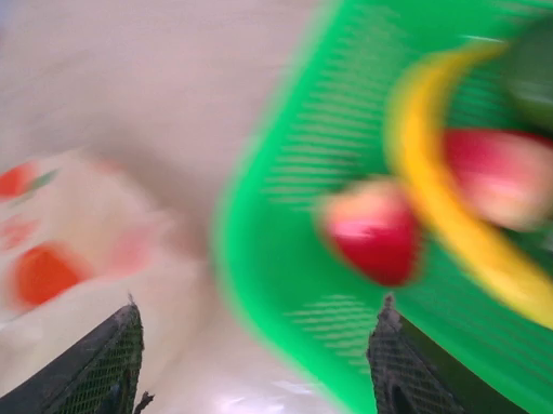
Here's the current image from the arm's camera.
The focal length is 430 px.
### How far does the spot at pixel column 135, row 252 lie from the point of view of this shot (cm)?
Estimated at 30.9 centimetres.

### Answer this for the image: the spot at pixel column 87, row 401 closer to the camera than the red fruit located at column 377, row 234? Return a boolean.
true

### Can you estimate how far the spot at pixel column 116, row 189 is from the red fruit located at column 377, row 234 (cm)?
My estimate is 22.6 centimetres.

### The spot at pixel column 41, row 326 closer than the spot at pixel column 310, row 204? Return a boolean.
true

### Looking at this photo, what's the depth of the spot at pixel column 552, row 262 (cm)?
Approximately 25.2 centimetres.

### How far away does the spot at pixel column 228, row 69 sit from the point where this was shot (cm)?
It's roughly 39.3 centimetres from the lens.

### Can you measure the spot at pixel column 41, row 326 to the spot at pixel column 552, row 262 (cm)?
Just about 29.3 centimetres.

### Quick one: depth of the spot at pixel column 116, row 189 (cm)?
Around 36.2 centimetres.

